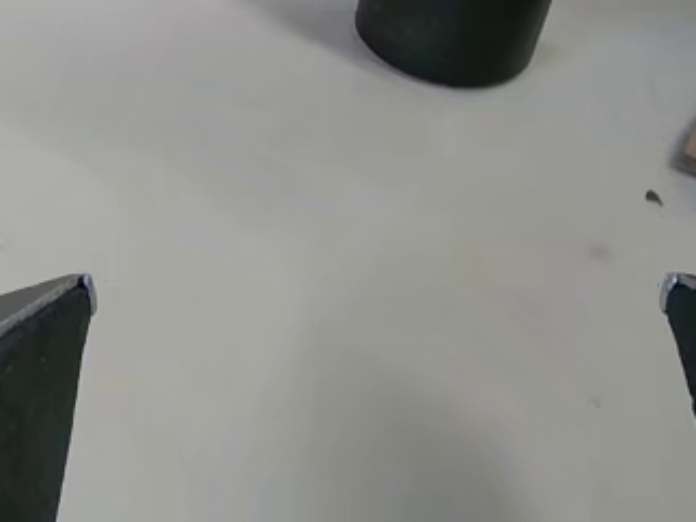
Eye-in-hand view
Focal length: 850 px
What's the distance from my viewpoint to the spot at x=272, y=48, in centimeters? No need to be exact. Approximately 20 centimeters
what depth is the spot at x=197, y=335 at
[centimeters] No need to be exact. Approximately 14 centimeters
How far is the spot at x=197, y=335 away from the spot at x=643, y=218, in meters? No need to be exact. Approximately 0.10 meters
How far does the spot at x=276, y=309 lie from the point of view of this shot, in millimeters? Approximately 142 millimeters
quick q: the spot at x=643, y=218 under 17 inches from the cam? Yep
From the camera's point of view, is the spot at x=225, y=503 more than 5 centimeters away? Yep
